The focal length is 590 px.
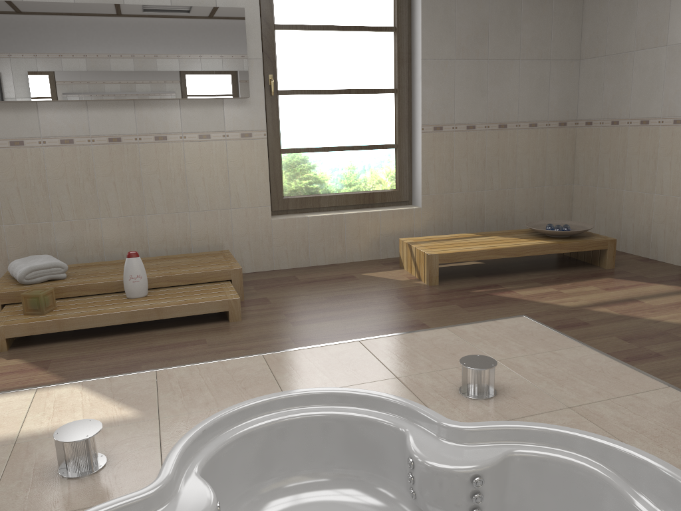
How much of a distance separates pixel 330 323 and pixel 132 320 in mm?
1084

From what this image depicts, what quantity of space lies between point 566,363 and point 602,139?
116 inches

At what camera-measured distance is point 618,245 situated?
4.88 meters

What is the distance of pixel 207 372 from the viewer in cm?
269

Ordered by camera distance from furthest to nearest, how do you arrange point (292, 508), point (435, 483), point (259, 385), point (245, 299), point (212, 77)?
point (212, 77) > point (245, 299) > point (259, 385) > point (292, 508) > point (435, 483)

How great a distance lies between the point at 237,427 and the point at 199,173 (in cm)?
244

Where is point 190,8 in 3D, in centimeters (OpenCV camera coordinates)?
(-101, -166, 397)

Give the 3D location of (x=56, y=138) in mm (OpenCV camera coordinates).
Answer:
(-1898, -781, 3947)

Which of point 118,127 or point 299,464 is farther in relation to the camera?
point 118,127

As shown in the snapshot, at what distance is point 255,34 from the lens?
13.8ft

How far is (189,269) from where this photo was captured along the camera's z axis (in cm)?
375

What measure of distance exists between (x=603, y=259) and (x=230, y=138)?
9.43 feet

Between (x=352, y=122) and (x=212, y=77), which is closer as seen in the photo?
(x=212, y=77)

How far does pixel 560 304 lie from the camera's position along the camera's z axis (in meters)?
3.52

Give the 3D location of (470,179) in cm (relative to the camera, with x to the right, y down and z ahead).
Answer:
(110, -64, 498)

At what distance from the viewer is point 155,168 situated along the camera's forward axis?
4.18 metres

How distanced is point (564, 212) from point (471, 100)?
1.40 m

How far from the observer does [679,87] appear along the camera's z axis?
4190 millimetres

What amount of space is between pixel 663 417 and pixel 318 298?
2.13m

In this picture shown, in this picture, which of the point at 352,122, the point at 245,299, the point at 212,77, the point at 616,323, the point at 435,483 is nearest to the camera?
the point at 435,483

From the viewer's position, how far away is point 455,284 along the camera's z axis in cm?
403

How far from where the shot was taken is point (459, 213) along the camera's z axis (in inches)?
197

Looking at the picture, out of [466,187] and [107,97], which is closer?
[107,97]
